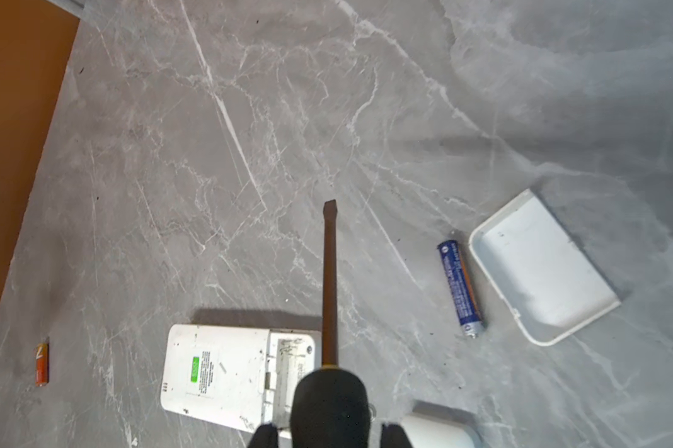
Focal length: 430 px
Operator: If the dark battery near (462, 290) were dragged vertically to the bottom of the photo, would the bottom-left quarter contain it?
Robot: no
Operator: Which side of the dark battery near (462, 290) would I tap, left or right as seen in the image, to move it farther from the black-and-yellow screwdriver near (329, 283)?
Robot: left
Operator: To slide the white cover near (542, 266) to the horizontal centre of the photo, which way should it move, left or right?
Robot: left
